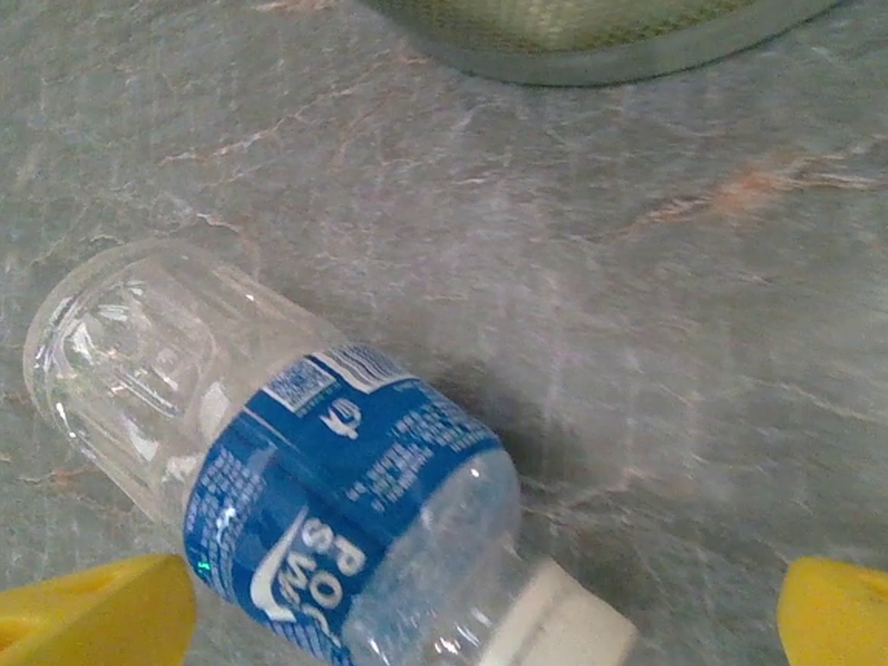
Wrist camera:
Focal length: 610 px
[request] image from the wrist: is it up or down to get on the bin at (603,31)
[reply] up
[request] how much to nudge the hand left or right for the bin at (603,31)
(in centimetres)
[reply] right 2.7
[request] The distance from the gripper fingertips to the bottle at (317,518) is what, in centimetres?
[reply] 3.6
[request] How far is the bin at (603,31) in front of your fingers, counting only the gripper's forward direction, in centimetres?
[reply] 9.1
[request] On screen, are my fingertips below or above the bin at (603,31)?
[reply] below
